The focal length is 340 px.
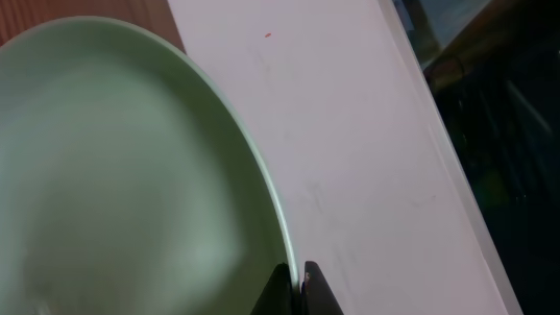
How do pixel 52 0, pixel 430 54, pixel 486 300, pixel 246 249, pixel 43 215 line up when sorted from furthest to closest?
pixel 430 54
pixel 486 300
pixel 52 0
pixel 43 215
pixel 246 249

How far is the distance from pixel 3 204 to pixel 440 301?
0.559 meters

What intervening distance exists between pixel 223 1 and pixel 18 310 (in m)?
0.603

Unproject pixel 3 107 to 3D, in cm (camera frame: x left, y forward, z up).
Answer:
(11.5, 14.3, 2.0)

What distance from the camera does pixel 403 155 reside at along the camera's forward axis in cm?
52.9

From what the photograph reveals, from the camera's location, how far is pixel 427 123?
51.6 centimetres

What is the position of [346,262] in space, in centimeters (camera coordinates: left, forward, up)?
(-11.4, 56.5, -17.8)

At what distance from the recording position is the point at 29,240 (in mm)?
153

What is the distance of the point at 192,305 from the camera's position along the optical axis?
0.130 m

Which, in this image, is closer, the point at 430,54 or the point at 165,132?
the point at 165,132

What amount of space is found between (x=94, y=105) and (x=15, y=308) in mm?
99

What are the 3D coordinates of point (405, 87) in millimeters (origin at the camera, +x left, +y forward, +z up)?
(-196, 526, 110)

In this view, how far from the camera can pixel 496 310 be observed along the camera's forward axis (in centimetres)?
48.6

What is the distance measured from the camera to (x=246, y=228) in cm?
12.1

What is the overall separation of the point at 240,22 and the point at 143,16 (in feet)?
0.541

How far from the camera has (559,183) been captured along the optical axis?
0.527 meters

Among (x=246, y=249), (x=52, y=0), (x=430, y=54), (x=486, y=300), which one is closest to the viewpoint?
(x=246, y=249)

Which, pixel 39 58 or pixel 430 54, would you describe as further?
pixel 430 54

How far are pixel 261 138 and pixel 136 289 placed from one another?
485mm

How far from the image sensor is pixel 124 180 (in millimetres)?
141

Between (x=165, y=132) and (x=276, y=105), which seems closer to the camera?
(x=165, y=132)

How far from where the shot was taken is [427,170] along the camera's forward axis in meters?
0.517

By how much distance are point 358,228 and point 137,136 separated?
18.83 inches
